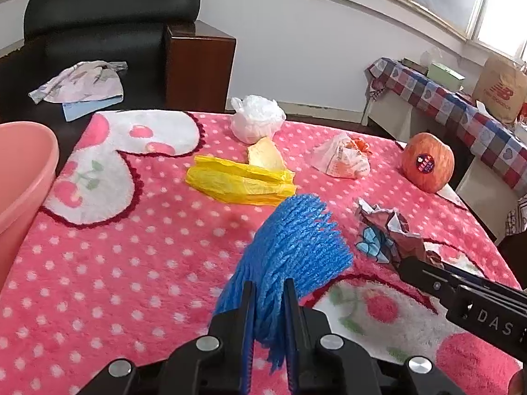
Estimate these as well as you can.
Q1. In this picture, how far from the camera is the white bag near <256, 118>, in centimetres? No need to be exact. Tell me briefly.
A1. The depth is 30 cm.

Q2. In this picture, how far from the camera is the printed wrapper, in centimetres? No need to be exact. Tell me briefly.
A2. The depth is 31 cm.

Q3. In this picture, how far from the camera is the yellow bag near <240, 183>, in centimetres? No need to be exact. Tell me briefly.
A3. The depth is 25 cm.

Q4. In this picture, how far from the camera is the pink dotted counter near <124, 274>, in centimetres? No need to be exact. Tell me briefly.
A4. The depth is 18 cm.

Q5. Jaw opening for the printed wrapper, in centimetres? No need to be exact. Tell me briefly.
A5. Probably around 5 cm.

